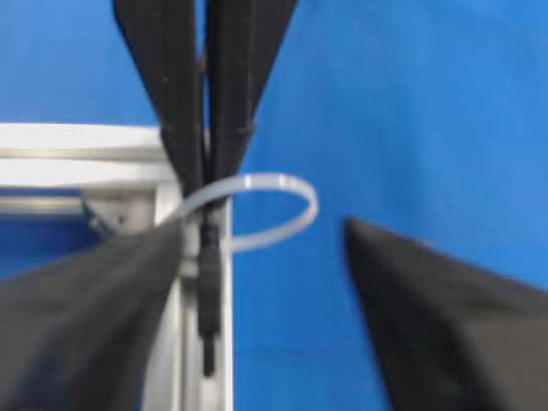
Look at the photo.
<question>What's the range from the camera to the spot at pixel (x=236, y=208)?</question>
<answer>11.2 inches</answer>
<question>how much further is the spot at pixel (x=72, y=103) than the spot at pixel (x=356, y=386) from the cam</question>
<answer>2.4 inches</answer>
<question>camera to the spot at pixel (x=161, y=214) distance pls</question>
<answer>9.7 inches</answer>
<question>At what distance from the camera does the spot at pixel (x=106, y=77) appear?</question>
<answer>12.5 inches</answer>
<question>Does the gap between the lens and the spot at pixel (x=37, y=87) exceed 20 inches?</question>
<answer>No</answer>
